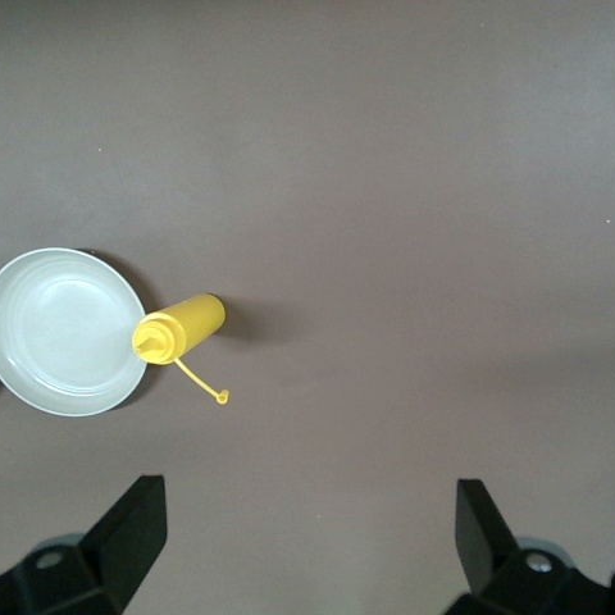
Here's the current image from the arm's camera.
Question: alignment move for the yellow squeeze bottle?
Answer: 145mm to the left, 7mm up

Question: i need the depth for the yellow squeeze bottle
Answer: About 442mm

